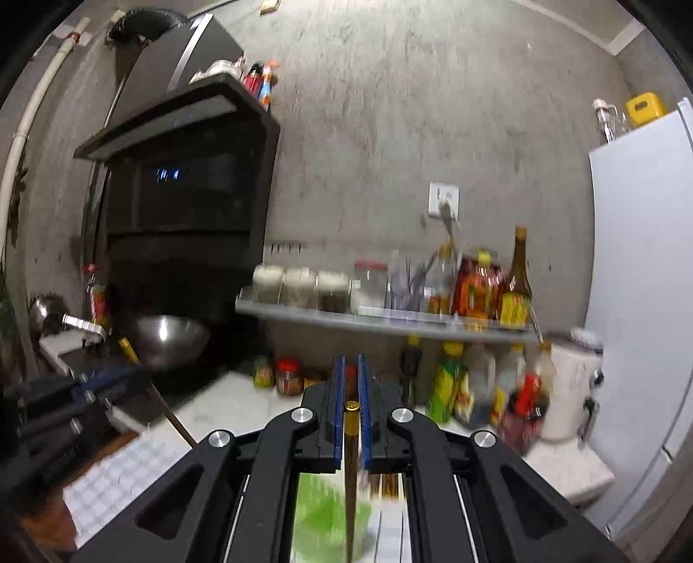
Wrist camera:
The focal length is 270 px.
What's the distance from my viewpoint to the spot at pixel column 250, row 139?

661 millimeters

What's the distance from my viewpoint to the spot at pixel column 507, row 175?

634 millimeters

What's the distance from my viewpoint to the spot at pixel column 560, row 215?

616 millimeters

